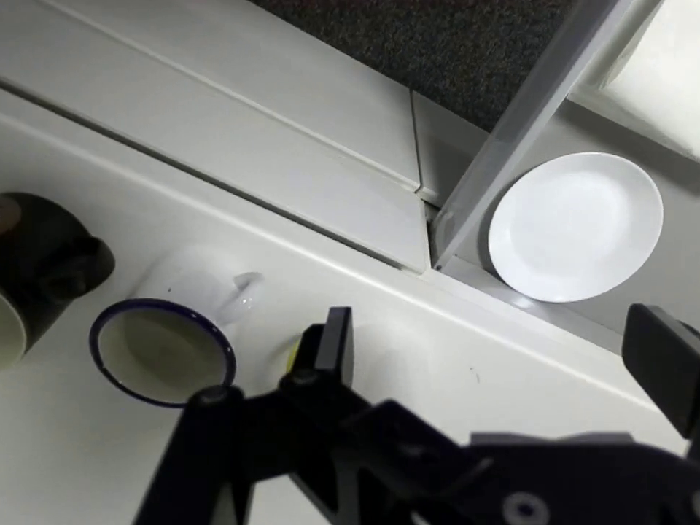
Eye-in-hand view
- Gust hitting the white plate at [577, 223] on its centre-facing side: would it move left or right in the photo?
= right
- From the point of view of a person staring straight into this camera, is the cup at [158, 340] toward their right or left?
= right
